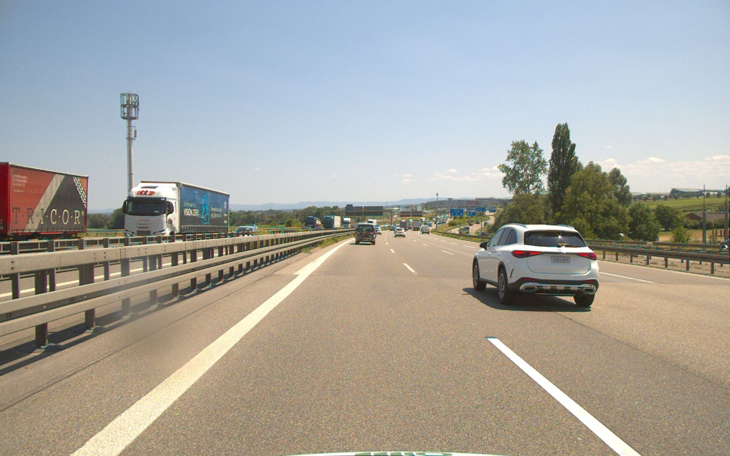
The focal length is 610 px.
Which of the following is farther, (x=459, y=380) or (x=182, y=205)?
(x=182, y=205)

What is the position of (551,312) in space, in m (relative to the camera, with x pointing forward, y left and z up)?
(11.42, -3.35, -1.56)

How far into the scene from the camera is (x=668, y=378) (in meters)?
6.43

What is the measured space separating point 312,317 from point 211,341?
94.7 inches

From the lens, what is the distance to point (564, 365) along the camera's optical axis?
698cm

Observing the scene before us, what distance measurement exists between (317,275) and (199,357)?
38.2 ft

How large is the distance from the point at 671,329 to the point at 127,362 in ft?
26.3

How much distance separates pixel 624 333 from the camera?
30.5ft

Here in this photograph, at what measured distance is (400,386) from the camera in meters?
5.86

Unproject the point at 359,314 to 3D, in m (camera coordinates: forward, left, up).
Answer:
(10.79, 0.21, -1.50)

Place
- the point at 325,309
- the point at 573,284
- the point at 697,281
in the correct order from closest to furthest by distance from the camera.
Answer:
1. the point at 573,284
2. the point at 325,309
3. the point at 697,281

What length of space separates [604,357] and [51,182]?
3133 centimetres

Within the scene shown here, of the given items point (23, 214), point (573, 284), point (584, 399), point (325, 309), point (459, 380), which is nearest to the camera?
point (584, 399)

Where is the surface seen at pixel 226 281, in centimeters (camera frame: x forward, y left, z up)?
(1664, 391, -147)

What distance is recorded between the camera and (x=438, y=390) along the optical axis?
19.2ft

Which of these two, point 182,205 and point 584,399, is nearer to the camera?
point 584,399

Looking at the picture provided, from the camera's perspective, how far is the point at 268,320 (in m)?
9.96

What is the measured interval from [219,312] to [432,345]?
4468mm

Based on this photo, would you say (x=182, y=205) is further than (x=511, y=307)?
Yes

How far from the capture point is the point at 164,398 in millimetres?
5408

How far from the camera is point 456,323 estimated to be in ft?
32.3

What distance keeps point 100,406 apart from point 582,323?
7.66 m

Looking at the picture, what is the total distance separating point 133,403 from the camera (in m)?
5.31
